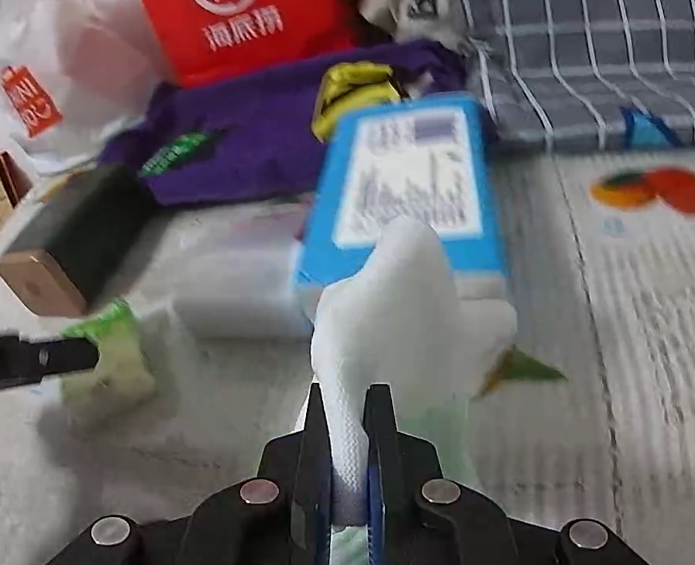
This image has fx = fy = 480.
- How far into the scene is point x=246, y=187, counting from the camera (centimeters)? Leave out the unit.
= 35.2
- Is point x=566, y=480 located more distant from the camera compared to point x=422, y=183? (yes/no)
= No.
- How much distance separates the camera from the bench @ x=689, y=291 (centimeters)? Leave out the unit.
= 20.3
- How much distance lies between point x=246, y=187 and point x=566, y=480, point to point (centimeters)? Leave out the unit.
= 29.2
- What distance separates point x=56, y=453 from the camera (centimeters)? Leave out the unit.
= 23.7
